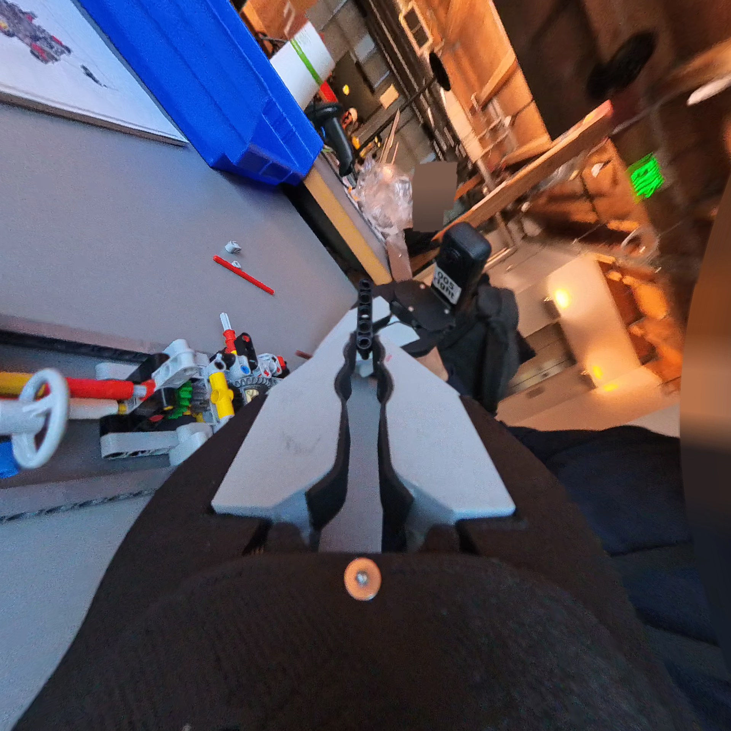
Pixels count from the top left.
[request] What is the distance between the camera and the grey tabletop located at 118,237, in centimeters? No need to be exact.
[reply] I'd say 18 cm.
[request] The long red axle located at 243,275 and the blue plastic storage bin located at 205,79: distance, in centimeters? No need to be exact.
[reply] It comes to 21 cm.
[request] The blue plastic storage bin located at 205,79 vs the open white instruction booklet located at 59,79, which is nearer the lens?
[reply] Looks like the open white instruction booklet.
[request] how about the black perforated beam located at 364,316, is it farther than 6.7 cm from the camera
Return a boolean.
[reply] true
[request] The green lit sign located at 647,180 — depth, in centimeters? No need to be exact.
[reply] Estimated at 308 cm.
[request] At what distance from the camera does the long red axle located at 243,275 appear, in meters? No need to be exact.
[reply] Somewhere near 0.27 m.
